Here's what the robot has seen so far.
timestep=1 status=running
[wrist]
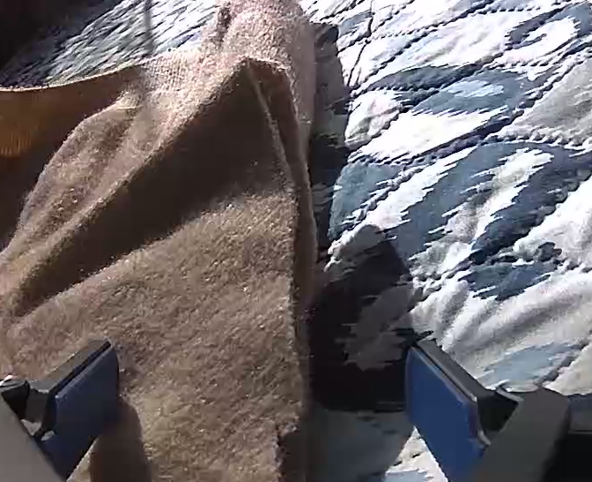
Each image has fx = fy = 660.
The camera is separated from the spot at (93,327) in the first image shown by 175 mm.
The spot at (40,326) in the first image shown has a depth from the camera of 181 mm.
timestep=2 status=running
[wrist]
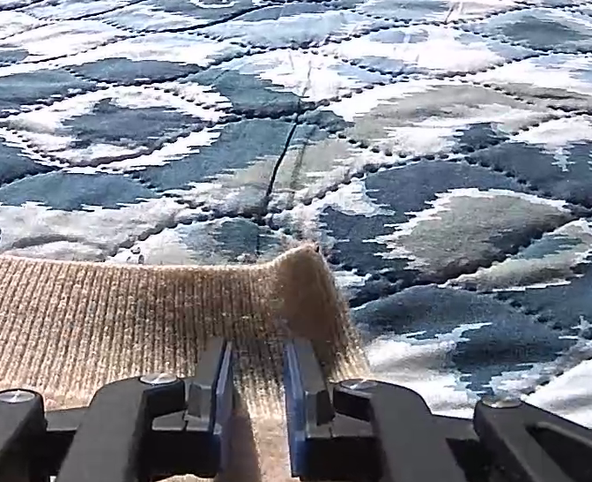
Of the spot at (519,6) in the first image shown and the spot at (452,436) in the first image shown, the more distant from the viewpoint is the spot at (519,6) in the first image shown.
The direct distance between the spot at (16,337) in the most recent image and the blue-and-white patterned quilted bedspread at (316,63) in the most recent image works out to 156 mm.
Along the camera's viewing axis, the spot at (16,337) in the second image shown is 162 mm out.
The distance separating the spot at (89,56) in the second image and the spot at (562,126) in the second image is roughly 199 mm.
